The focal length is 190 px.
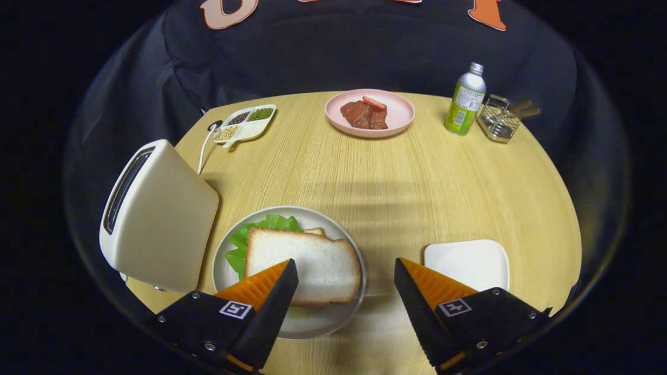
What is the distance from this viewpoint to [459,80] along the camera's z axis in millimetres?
265

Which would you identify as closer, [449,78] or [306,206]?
[306,206]

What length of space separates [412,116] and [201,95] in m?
0.907

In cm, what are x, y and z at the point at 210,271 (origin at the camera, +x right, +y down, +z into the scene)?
(-18.8, 14.5, 22.3)

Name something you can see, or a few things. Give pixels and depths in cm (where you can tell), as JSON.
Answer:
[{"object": "basket", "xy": [498, 119], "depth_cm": 29.6}, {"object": "toaster", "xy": [160, 219]}, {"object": "leafy greens", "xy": [240, 239], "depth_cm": 23.5}, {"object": "bread", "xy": [311, 261], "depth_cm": 19.6}]

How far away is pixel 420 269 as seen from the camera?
0.380 ft

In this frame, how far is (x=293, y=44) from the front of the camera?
45.4 centimetres

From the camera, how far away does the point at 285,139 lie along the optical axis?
1.303 ft

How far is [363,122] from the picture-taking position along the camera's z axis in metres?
0.368

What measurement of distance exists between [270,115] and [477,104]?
18.86 inches

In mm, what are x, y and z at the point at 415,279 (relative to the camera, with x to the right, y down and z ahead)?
(52, 69, 104)

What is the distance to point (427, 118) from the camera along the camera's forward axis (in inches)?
16.44

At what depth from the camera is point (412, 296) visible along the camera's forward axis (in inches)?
3.67

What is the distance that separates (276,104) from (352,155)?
1.159ft

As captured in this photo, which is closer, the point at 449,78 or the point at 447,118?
the point at 447,118

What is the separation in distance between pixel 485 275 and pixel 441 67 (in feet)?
2.094

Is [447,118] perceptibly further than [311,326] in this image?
Yes

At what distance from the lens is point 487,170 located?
0.972 feet
